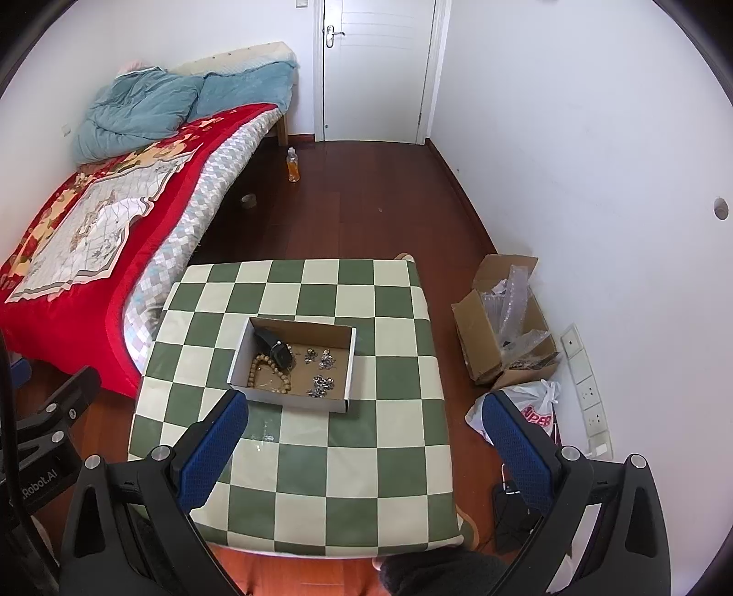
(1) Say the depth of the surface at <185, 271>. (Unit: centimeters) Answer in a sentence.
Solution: The camera is 58 cm from the surface at <185, 271>.
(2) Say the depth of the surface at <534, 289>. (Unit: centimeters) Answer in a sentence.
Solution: The camera is 94 cm from the surface at <534, 289>.
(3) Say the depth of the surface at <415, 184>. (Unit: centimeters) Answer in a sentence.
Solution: The camera is 169 cm from the surface at <415, 184>.
